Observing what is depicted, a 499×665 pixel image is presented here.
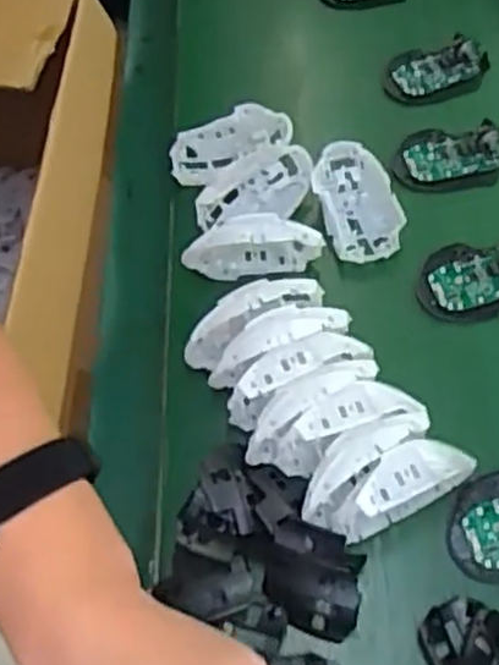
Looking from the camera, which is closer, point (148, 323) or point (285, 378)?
point (285, 378)

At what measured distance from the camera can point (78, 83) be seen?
101.4cm

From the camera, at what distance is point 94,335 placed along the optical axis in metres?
0.762

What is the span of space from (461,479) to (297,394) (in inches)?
5.51

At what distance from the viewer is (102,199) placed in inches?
31.75

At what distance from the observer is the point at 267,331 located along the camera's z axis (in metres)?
0.608

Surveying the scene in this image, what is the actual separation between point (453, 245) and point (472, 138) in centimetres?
12.0

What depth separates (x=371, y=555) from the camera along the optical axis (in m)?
0.593

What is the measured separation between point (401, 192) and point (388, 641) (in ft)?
1.222

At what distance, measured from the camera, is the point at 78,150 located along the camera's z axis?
3.564 ft

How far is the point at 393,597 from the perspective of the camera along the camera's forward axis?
1.911 feet

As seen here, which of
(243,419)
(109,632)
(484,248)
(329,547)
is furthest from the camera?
(484,248)

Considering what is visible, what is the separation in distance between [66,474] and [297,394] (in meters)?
0.229

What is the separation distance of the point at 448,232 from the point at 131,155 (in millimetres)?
313

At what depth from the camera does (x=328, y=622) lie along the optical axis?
1.849ft

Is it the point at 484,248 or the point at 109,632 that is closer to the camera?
the point at 109,632

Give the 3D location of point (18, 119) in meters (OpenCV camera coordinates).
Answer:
(-0.298, -0.281, 1.077)

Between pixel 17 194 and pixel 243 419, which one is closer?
pixel 243 419

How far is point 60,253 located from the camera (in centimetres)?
119.5

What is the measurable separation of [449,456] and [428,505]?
5.9 cm

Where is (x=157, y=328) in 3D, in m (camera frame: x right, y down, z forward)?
(-0.077, -0.007, 0.719)

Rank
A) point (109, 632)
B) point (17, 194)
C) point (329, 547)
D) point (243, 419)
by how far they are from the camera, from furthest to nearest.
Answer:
1. point (17, 194)
2. point (243, 419)
3. point (329, 547)
4. point (109, 632)

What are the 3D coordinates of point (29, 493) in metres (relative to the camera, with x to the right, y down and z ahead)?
(-0.089, 0.064, 0.368)
